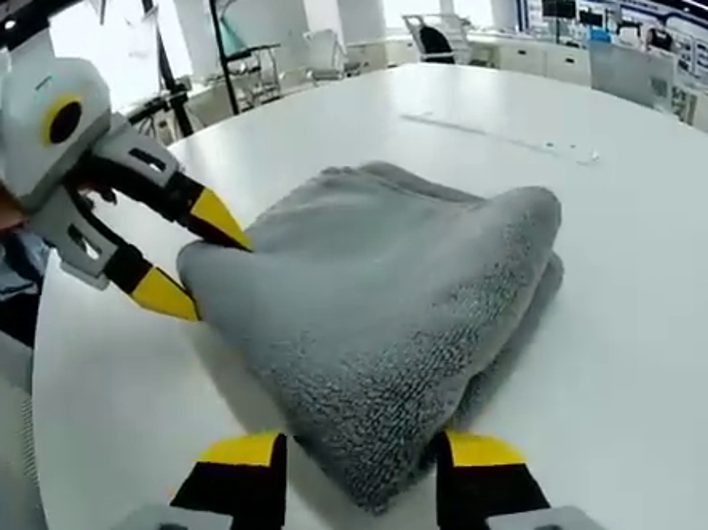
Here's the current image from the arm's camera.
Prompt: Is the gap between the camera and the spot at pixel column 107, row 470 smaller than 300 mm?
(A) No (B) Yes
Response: (B)

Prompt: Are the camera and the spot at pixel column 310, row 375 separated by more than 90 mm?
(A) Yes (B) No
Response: (A)

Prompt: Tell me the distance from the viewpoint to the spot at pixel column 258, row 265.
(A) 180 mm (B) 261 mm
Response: (A)

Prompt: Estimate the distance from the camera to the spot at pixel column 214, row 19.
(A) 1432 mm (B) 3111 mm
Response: (A)

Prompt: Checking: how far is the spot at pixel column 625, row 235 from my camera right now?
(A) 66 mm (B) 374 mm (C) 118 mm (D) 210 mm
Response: (D)

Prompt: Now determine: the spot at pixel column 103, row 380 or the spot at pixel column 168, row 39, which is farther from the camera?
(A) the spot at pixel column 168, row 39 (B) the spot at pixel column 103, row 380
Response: (A)

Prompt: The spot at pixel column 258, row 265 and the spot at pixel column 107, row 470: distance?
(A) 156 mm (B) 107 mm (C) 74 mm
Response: (A)

